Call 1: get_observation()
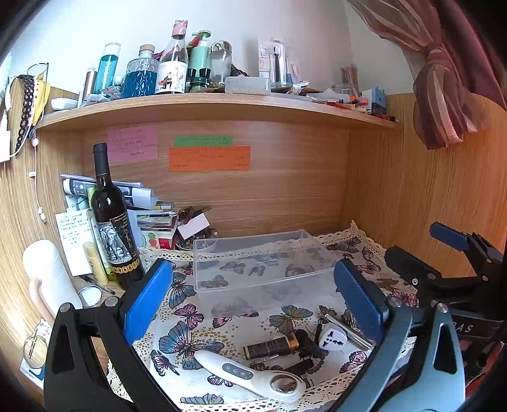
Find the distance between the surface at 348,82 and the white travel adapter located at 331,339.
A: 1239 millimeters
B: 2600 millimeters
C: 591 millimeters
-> C
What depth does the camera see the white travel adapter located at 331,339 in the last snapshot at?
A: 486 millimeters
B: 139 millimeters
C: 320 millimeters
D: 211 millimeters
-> D
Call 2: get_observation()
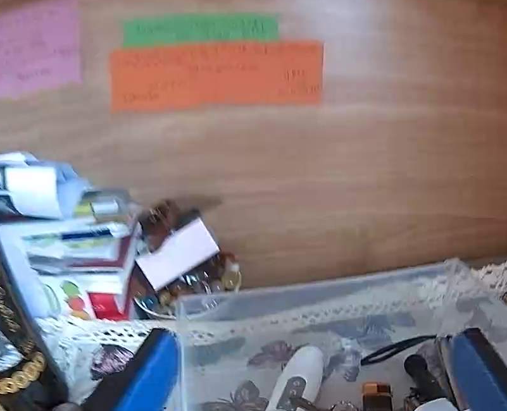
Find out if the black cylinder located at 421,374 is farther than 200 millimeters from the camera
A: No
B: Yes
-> B
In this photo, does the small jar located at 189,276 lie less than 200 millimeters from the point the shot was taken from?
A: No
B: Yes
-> A
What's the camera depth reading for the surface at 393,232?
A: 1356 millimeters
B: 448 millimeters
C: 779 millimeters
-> B
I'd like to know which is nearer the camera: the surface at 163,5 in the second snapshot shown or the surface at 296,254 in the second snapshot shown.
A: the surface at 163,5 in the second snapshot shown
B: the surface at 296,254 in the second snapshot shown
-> A
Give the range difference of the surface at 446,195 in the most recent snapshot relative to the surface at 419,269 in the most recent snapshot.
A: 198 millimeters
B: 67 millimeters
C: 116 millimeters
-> C
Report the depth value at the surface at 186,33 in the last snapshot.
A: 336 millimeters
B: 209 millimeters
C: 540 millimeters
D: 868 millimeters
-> A
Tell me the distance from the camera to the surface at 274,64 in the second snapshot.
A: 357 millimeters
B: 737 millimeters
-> A
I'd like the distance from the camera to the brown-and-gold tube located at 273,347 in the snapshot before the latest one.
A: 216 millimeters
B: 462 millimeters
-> A
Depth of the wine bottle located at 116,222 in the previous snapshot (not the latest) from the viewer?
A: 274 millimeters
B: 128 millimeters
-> A
